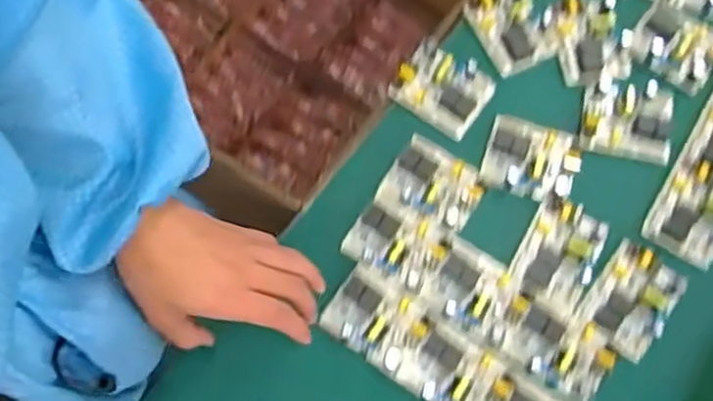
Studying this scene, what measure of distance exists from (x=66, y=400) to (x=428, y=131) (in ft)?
1.275

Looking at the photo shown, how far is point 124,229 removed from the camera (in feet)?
1.415

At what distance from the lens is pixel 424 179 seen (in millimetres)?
641

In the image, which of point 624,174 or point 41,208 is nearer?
point 41,208

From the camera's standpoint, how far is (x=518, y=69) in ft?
2.261

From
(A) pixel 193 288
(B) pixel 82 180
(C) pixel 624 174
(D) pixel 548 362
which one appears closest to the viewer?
(B) pixel 82 180

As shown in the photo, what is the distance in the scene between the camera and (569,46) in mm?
686

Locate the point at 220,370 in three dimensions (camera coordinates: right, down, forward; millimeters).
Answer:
(-120, 150, 630)

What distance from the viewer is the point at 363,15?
95.1 centimetres

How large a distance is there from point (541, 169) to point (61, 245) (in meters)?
0.403

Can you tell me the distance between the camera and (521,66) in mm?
689

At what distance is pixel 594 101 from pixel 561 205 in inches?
4.23

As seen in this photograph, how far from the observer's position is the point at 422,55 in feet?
2.224

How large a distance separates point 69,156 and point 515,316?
14.71 inches

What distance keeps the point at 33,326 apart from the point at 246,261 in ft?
0.494

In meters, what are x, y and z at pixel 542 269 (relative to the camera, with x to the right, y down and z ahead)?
(0.160, 0.060, 0.617)

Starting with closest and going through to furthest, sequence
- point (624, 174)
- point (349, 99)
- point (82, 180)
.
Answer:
point (82, 180) → point (624, 174) → point (349, 99)

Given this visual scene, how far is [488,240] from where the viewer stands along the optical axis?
66.2 cm

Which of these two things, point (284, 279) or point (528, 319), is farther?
point (528, 319)

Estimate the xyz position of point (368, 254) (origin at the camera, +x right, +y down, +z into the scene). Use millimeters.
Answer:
(11, 47, 615)

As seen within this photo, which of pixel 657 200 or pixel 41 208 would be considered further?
pixel 657 200

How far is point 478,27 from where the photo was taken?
701mm

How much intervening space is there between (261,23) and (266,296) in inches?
20.93
